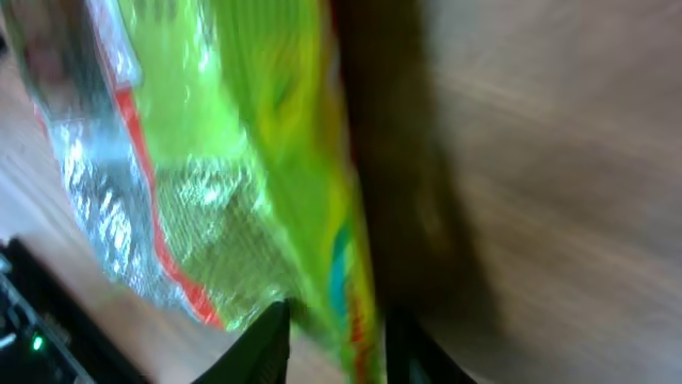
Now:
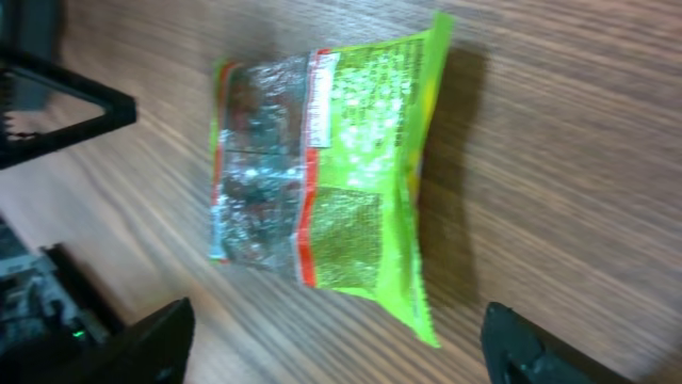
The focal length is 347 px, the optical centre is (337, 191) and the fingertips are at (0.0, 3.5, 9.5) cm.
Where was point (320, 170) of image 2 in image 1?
[145, 126]
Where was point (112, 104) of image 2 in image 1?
out of view
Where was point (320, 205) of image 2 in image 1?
[165, 200]
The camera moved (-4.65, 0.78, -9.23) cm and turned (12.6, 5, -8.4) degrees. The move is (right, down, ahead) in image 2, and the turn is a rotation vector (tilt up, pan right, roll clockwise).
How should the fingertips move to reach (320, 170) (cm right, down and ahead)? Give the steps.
Match in image 1: (145, 126)
Lens distortion: small
Corrected for the turn = (145, 126) rotated by (-12.6, -5, 8.4) degrees = (116, 171)
Shift in x = 116 − 320 = -204 px
Pixels from centre = 116 − 337 = -221 px
Depth = (focal length × move right − pixels from centre × move ahead) / shift = (347 × (-4.65) − (-221) × (-9.23)) / (-204) = (-1613.55 − 2039.83) / (-204) = -3653.38 / (-204) = 17.9 cm
Right of the camera = (x − centre x) × depth / focal length = (320 − 337) × 17.9 / 347 = -0.9 cm
Down from the camera = (y − centre y) × depth / focal length = (170 − 191) × 17.9 / 347 = -1.1 cm
From the fingertips = (right, down, depth) − fingertips = (-0.9, -1.1, 17.9) − (0.0, 3.5, 9.5) = (-0.9, -4.6, 8.4) cm
Would closing now pinch that exact spot? no
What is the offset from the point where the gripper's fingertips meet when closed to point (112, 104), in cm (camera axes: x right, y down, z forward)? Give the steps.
Match in image 1: out of view, so can't triangulate
Depth by eye ≈ 19.4 cm
Right of the camera ≈ -12.8 cm
Down from the camera ≈ -4.9 cm
From the fingertips = (right, down, depth) − fingertips = (-12.8, -4.9, 19.4) − (0.0, 3.5, 9.5) = (-12.8, -8.4, 9.9) cm
Would closing now pinch that exact spot? no
